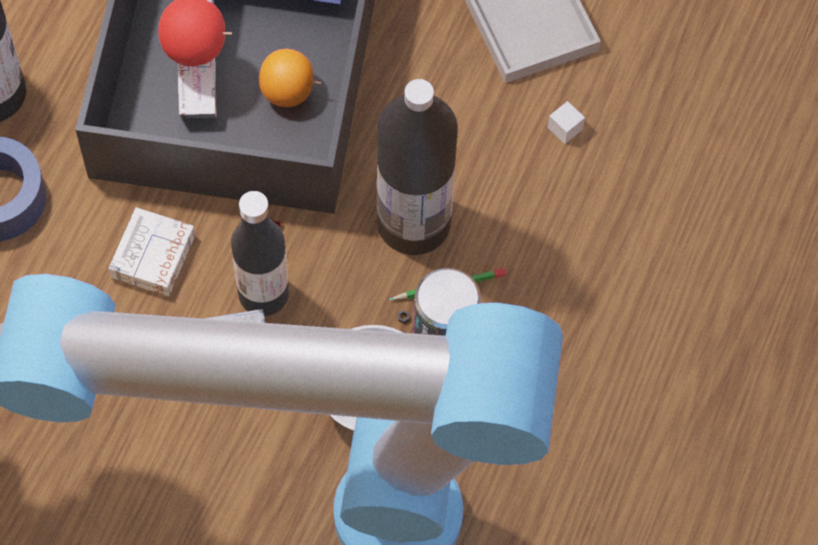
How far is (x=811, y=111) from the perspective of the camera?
2.60 meters

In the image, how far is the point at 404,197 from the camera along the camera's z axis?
2.38 meters

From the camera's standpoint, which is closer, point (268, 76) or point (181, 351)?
point (181, 351)

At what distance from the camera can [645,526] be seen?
2.37 metres

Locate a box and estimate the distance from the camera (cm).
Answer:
(152, 251), 247.7 cm

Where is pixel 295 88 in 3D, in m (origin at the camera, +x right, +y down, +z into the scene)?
(-0.136, -0.220, 2.537)

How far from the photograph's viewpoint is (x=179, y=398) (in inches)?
82.40

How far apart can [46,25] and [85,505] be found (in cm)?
63.2

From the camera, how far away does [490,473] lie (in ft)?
7.86

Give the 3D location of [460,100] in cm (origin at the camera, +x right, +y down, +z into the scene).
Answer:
(6.3, -21.1, 260.0)

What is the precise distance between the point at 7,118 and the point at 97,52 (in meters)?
0.17

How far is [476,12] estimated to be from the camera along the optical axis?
8.618 ft

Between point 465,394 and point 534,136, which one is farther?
point 534,136

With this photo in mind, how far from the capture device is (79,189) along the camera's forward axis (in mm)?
2540

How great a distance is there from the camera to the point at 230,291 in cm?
248.7

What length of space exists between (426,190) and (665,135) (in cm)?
37.5

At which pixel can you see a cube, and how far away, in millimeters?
[566, 123], 2554 millimeters

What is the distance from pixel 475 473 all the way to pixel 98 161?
22.75 inches

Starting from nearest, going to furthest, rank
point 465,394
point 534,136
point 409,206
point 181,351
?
point 465,394
point 181,351
point 409,206
point 534,136
